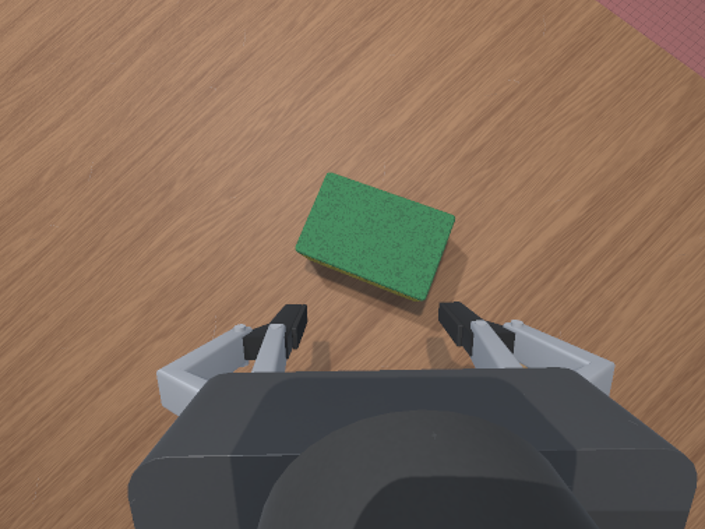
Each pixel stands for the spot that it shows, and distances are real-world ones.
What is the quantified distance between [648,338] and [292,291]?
10.87 inches

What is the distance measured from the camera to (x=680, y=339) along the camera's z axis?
218 mm

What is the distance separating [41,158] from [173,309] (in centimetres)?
20.8

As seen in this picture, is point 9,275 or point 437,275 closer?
point 437,275

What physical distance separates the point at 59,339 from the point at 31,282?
0.062 meters

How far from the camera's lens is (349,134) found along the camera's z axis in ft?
0.869

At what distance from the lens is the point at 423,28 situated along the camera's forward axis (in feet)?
0.897

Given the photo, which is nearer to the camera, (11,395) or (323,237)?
(323,237)

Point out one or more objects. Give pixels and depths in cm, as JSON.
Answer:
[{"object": "sponge", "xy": [376, 236], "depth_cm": 20.9}]

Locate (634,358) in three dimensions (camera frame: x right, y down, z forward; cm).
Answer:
(21.1, 7.0, 21.9)

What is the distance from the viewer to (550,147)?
247mm

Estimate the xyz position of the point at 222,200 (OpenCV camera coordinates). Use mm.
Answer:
(-116, -58, 267)

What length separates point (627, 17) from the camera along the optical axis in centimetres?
101.1

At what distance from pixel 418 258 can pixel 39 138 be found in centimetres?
38.3

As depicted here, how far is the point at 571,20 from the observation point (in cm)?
26.1

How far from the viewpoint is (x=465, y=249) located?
0.241 metres

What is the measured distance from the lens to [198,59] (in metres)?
0.290
